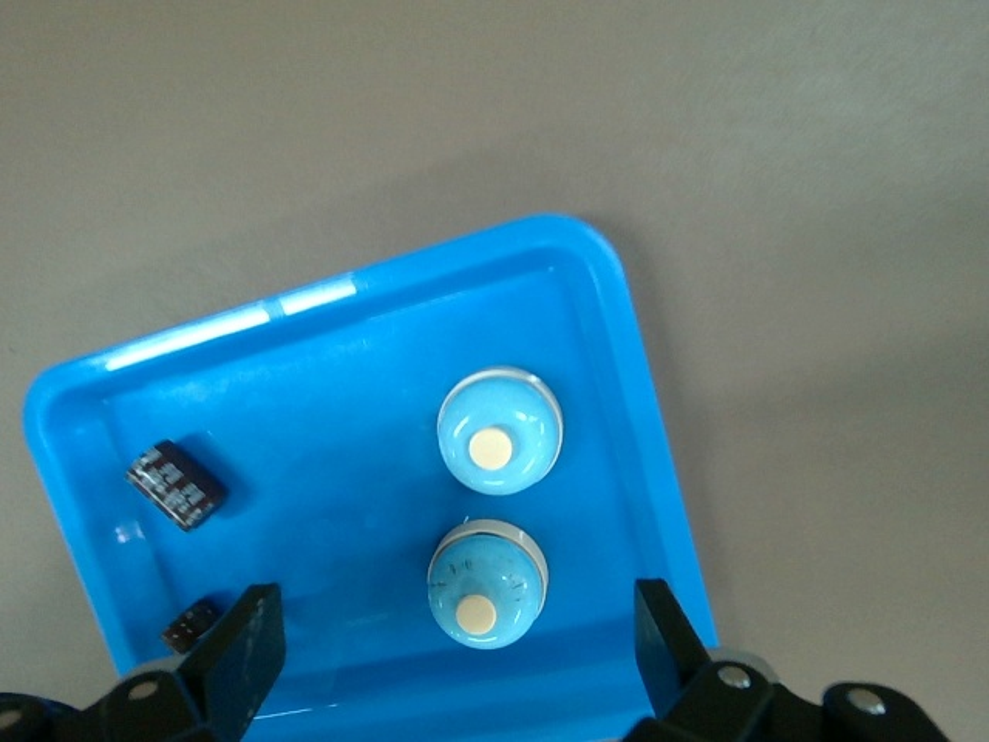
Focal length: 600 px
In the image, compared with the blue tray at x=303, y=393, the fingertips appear lower.
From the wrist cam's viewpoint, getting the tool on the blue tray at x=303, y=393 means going up.
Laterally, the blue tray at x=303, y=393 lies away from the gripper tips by 94 millimeters left.
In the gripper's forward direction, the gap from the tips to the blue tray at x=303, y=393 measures 169 millimeters.
